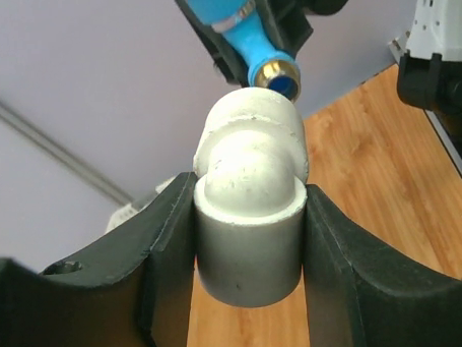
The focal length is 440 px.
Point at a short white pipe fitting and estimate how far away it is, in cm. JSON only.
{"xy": [252, 150], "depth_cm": 12.4}
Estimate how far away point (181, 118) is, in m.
0.971
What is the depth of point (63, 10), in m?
0.818
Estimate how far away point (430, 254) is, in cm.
53.8
